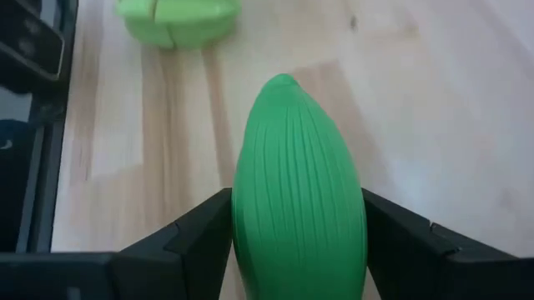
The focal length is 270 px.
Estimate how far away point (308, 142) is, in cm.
8.5
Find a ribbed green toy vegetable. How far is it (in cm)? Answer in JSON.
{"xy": [295, 192], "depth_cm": 8.0}
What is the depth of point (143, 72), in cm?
18.0
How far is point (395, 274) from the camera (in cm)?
7.6
